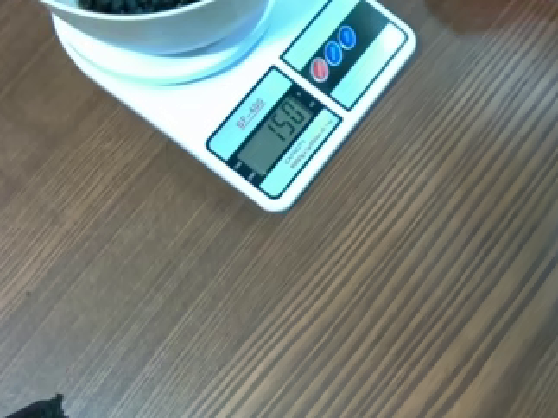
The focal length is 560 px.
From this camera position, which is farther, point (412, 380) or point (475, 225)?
point (475, 225)

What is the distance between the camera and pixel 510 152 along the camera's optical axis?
13.68 inches

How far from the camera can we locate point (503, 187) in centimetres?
34.2

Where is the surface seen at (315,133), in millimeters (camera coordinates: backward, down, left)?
(-343, -45, -23)

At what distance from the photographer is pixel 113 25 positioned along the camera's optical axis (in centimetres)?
27.9

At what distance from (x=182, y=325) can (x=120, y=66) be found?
15.5cm

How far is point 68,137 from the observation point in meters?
0.37

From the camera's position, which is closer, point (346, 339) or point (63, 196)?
point (346, 339)

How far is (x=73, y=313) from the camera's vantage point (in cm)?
34.2

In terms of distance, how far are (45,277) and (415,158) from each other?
236 mm

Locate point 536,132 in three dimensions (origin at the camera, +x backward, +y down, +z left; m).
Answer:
(-0.350, -0.050, -0.167)

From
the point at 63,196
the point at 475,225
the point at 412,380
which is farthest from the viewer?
the point at 63,196

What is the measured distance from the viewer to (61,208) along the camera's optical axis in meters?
0.36

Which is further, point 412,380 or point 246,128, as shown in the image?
point 246,128

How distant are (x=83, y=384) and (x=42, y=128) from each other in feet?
0.53

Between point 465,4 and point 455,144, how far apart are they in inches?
4.06

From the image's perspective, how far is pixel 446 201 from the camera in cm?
34.3

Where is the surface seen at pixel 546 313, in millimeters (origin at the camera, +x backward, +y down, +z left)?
(-319, 63, -161)

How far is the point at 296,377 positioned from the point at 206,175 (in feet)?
0.44

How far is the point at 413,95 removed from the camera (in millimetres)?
363

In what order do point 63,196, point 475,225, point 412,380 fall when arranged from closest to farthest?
point 412,380
point 475,225
point 63,196

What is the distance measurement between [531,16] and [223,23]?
8.48 inches

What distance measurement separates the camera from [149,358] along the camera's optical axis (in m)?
0.33
